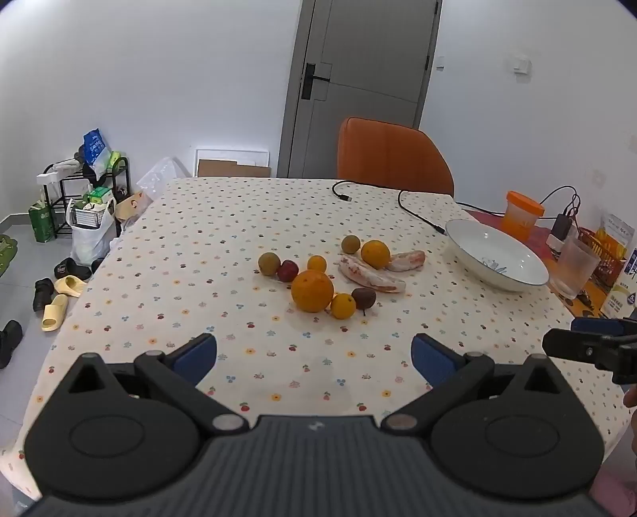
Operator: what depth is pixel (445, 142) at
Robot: About 150.8 cm.
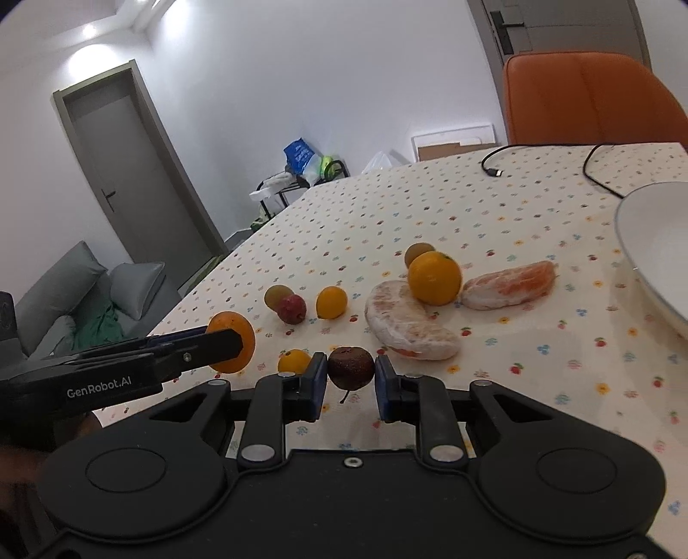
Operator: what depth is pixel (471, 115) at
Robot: About 141.2 cm.
